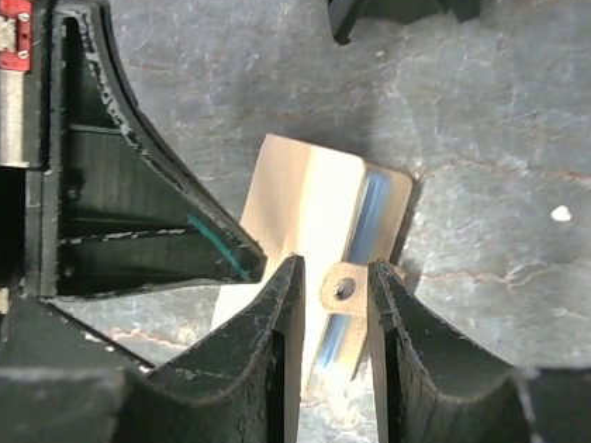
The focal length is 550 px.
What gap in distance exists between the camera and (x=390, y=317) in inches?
4.01

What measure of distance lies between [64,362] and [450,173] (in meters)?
0.263

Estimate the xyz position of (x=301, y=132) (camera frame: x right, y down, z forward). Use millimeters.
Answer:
(4, -45, 282)

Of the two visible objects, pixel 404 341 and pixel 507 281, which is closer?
pixel 404 341

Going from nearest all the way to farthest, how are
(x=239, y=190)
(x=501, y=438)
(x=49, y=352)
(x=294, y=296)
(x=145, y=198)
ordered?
1. (x=501, y=438)
2. (x=294, y=296)
3. (x=145, y=198)
4. (x=239, y=190)
5. (x=49, y=352)

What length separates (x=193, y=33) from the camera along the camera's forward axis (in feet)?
1.044

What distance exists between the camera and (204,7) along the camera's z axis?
31.5cm

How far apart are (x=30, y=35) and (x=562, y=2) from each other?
20.4cm

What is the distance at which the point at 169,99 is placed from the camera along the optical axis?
0.324m

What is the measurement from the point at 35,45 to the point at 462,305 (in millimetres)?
189

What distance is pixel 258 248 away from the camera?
231 mm

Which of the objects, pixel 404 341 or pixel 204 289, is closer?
pixel 404 341

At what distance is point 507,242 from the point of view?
232 mm

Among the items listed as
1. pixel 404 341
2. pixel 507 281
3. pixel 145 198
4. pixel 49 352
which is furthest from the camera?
pixel 49 352

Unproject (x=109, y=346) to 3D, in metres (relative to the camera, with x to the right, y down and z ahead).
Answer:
(-0.110, 0.074, 0.338)

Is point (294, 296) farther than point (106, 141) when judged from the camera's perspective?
No

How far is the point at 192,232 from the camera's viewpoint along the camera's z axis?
21.7 cm

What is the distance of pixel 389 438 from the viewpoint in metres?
0.091

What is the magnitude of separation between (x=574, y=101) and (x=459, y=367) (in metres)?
0.186

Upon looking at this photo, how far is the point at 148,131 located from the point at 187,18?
0.144m

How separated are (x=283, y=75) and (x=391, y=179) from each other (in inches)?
3.57

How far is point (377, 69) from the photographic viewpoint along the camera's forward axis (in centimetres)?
26.4

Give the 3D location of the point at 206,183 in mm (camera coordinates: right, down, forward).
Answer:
(-49, -21, 309)
